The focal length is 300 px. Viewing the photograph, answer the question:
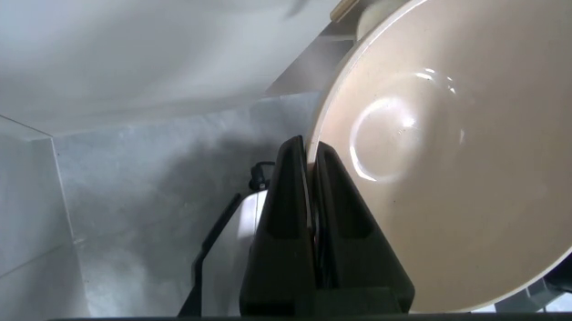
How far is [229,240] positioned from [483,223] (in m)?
0.448

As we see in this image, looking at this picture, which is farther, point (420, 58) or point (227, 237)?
point (227, 237)

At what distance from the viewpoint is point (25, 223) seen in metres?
0.460

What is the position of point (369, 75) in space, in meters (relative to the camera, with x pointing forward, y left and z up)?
(0.138, -0.039, 0.039)

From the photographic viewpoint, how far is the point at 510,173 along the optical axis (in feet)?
0.518

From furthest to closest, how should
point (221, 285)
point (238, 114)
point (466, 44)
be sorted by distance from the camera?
point (238, 114)
point (221, 285)
point (466, 44)

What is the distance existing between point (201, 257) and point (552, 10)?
0.548m

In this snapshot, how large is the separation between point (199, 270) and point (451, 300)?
474 mm

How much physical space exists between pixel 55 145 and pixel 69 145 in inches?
0.98

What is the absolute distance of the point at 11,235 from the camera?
16.43 inches

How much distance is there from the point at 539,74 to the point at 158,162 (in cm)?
68.7

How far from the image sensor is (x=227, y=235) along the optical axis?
21.26 inches

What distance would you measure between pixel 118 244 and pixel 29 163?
0.781 feet

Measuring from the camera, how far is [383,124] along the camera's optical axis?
0.159m

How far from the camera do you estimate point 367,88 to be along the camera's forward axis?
143 mm

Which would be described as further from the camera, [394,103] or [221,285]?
[221,285]

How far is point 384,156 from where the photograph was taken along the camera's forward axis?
0.548ft

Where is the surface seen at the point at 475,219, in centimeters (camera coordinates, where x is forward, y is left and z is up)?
(16.3, -10.6, -3.3)

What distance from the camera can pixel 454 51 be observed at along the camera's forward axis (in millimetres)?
143

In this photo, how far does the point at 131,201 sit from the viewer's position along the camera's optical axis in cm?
65.9

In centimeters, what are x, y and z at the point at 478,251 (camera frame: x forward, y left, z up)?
(15.8, -10.4, -4.9)

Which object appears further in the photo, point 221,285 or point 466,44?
point 221,285

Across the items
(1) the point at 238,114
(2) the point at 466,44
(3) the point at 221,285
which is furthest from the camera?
(1) the point at 238,114
